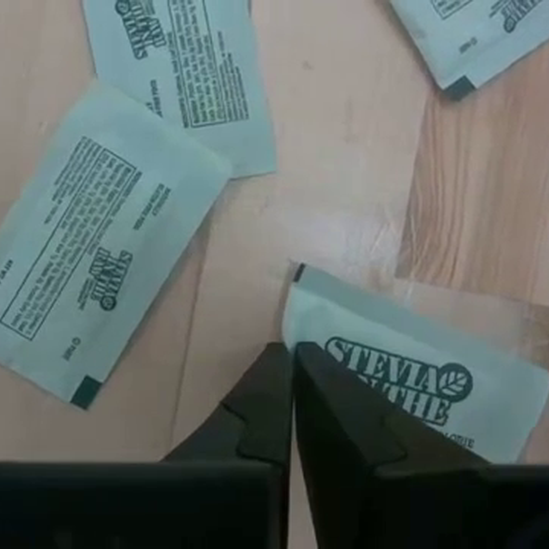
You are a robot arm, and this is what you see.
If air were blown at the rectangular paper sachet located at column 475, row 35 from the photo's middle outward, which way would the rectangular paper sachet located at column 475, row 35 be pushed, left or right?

Right.

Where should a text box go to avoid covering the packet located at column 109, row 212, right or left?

Right.

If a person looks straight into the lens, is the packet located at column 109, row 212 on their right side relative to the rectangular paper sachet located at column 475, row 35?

Yes.

